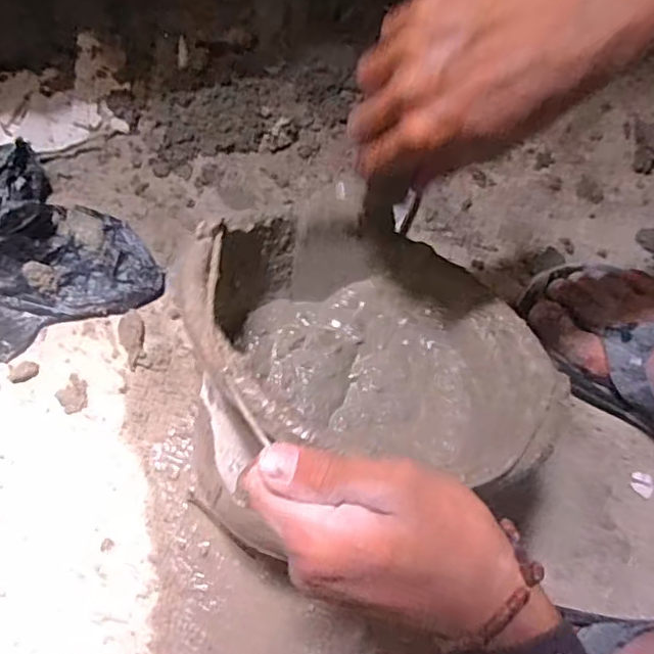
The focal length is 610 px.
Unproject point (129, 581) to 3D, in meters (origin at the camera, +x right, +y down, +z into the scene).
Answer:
(-0.165, 0.212, 0.478)

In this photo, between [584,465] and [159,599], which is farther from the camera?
[584,465]

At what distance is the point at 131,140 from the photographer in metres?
0.588

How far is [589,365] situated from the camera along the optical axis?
0.512 m

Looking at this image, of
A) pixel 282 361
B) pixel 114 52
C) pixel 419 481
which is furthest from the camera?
pixel 114 52

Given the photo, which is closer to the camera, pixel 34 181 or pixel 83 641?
pixel 83 641

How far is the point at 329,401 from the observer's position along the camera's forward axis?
428mm

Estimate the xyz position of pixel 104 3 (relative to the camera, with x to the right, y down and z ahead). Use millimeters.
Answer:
(-212, -305, 588)

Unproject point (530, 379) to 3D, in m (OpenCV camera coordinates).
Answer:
(0.130, 0.035, 0.397)

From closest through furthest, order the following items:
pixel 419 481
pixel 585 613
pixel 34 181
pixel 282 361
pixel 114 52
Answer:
pixel 419 481
pixel 282 361
pixel 585 613
pixel 34 181
pixel 114 52

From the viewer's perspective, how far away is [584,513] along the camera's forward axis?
51.0cm

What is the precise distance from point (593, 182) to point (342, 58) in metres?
0.262

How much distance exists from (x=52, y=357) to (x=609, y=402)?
48.6 centimetres

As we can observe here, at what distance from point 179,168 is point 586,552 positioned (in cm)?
49.5

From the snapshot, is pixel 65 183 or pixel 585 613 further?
pixel 65 183

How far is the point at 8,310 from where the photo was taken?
1.708ft

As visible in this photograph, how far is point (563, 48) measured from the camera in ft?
0.985

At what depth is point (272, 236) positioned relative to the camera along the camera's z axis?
0.439 meters

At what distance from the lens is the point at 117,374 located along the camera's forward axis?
0.527 m

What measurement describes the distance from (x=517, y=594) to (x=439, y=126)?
22.1 cm

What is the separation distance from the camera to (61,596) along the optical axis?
1.545 ft

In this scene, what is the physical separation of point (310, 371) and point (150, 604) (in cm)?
24.2

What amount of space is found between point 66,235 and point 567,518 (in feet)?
1.635
